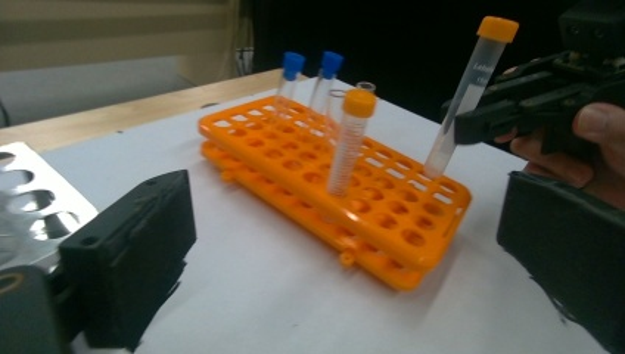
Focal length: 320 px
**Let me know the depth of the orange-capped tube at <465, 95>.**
Approximately 8.4 inches.

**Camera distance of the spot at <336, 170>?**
Approximately 9.3 inches.

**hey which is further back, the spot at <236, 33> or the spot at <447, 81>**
The spot at <236, 33>.

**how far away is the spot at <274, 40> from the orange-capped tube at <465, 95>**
Approximately 53.3 inches.

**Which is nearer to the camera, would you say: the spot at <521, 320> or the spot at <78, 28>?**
The spot at <521, 320>.

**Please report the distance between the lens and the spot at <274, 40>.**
Approximately 56.0 inches.

